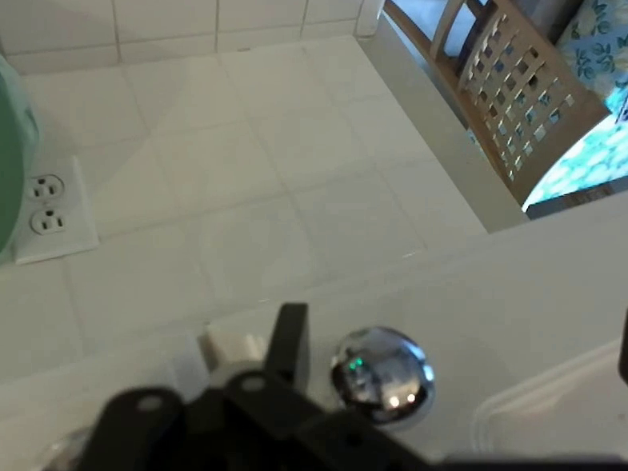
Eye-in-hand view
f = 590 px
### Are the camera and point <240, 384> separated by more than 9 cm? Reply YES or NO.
YES

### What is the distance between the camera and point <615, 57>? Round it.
150 cm

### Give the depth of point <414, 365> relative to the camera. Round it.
17 cm

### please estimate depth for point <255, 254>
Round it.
55 cm

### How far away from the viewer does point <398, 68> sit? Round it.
74 cm

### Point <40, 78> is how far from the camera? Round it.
62 cm

